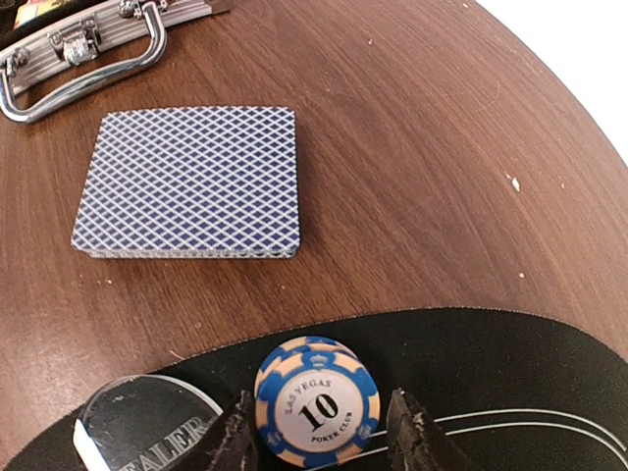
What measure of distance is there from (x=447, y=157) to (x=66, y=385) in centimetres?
20.4

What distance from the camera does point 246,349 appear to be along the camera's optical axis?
110 millimetres

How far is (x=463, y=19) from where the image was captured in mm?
238

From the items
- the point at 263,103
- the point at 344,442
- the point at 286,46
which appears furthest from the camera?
the point at 286,46

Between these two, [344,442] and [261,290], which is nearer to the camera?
[344,442]

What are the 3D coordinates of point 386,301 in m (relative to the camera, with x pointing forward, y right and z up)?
(0.128, 0.027, -0.027)

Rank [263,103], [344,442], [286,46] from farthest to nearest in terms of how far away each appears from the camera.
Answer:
[286,46]
[263,103]
[344,442]

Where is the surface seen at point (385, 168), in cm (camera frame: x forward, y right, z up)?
(15.3, 3.1, 3.1)

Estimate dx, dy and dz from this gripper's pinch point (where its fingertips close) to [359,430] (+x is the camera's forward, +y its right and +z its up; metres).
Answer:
(0.002, 0.011, -0.009)

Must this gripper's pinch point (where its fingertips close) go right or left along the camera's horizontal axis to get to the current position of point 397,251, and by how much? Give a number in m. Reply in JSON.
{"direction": "right", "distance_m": 0.032}

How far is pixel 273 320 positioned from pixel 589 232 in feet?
0.659

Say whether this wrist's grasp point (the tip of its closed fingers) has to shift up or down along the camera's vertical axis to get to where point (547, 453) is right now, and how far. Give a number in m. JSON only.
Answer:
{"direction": "down", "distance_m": 0.051}

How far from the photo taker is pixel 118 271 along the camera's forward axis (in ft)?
0.374

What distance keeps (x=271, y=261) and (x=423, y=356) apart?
70 mm

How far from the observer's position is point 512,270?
5.69 inches

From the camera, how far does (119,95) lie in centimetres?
14.6

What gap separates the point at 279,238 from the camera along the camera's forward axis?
11.3 centimetres

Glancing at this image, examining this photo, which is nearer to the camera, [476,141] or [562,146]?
[476,141]

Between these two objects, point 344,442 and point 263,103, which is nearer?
point 344,442

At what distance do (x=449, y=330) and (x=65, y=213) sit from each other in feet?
0.567

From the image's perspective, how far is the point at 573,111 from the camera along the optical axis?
0.718 ft

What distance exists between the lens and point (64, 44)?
12.5 cm

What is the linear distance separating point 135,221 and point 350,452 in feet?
0.354

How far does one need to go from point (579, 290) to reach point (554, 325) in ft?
0.116

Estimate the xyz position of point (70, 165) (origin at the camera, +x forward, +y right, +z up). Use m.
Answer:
(0.126, -0.119, 0.033)

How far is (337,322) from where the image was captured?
11.9 centimetres

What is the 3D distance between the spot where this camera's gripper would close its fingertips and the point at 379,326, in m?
0.041
